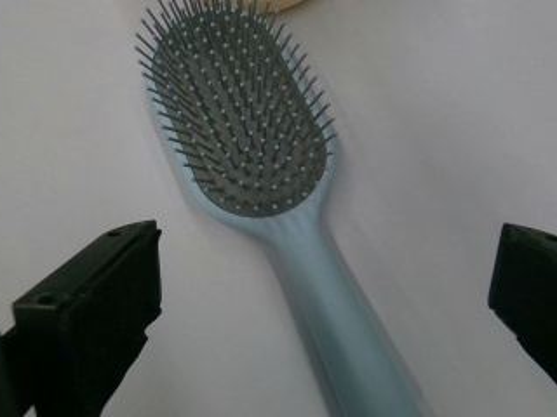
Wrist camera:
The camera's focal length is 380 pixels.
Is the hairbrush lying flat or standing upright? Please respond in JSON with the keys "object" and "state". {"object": "hairbrush", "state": "lying flat"}
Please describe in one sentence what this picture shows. A blue-grey hairbrush with dark bristles rests on a pale surface between two black gripper fingers, with part of a tan object visible at the top edge.
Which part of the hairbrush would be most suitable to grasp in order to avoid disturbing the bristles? The smooth handle.
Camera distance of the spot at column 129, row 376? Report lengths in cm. 17.0 centimetres
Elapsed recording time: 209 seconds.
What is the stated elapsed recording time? 209 seconds.
